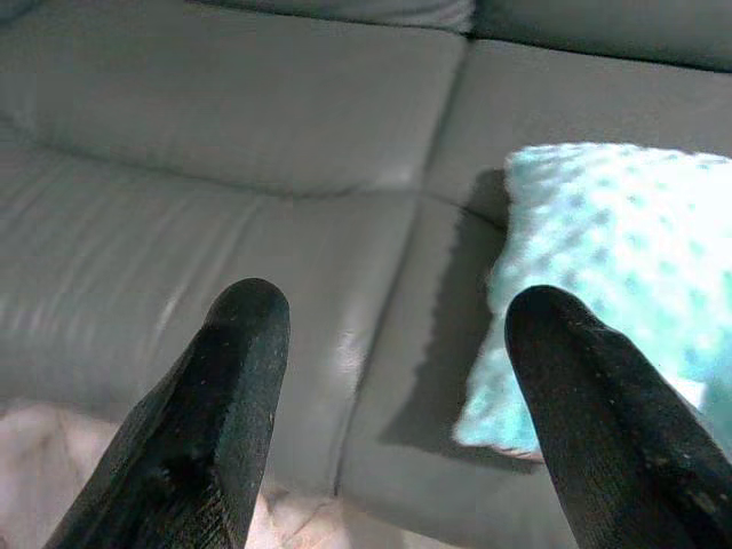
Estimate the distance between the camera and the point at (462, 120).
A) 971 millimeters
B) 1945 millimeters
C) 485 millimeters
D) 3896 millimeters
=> C)
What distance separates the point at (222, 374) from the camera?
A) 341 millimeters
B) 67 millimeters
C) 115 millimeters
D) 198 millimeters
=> B)
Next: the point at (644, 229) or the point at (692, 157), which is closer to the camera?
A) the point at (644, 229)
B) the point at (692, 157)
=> A)
